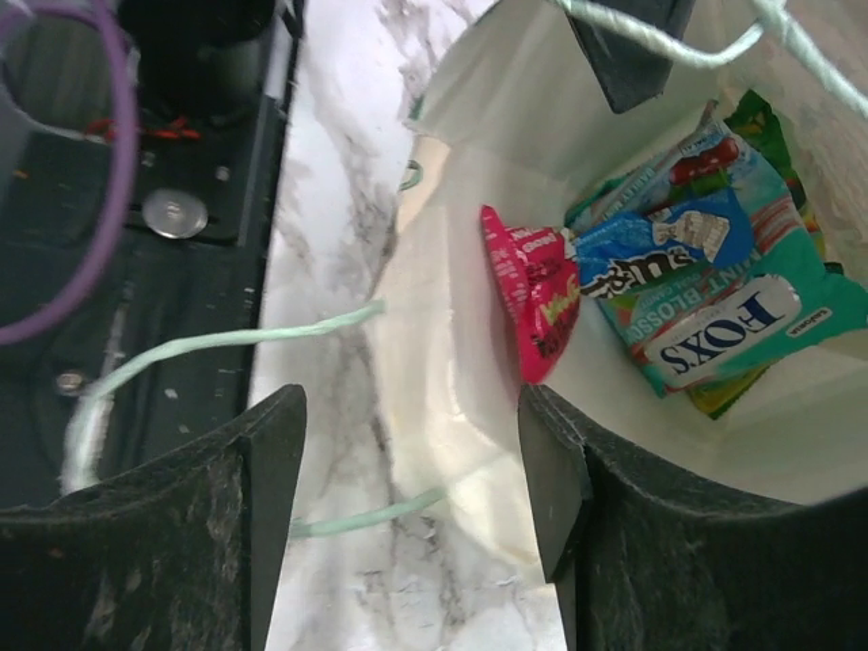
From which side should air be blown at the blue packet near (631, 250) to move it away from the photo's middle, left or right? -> Left.
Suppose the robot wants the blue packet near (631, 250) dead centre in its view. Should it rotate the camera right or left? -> Right.
